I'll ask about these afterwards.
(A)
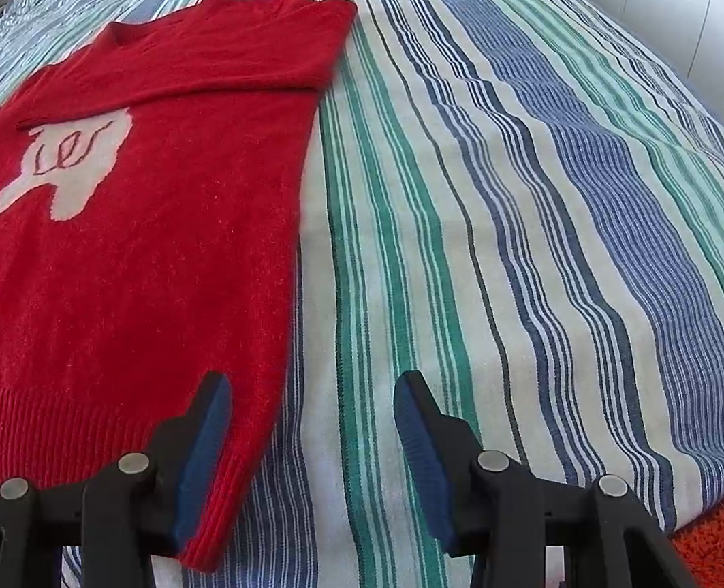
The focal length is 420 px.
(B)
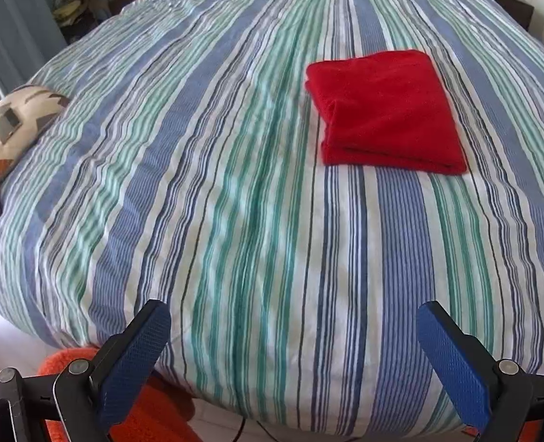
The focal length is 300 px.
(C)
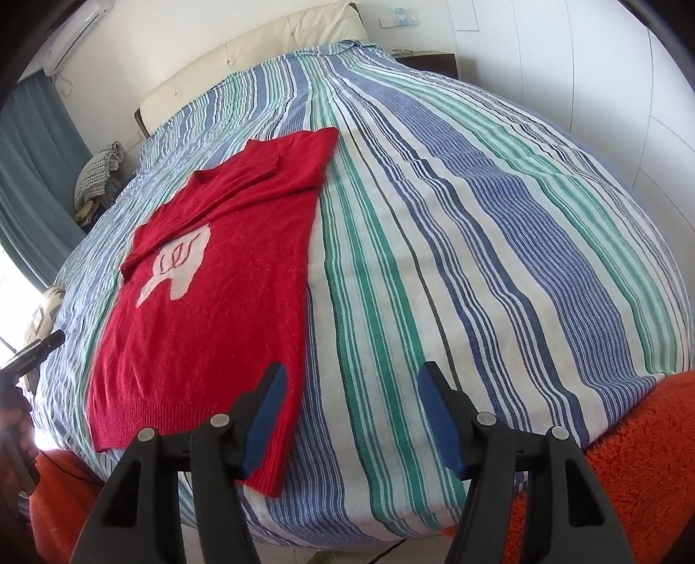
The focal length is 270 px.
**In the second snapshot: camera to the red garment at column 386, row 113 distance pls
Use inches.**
13.2

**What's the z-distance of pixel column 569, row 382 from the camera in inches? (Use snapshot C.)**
4.2

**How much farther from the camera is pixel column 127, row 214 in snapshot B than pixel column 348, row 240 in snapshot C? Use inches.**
5.5

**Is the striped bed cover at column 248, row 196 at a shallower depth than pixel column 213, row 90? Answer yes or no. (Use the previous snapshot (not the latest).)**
Yes

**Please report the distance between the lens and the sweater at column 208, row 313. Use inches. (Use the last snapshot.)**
7.9

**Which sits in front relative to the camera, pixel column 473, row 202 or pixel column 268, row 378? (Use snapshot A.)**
pixel column 268, row 378

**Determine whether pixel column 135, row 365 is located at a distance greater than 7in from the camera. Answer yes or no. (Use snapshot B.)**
No

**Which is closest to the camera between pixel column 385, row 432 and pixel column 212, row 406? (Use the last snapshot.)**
pixel column 385, row 432

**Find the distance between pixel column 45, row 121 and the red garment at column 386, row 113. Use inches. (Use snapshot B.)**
27.8

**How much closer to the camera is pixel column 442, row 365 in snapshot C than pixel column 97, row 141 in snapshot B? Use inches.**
12.6

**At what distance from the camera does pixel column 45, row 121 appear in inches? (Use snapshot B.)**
20.4

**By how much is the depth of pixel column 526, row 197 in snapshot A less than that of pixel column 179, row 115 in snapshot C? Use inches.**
36.4

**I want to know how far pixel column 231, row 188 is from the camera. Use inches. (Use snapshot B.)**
13.7

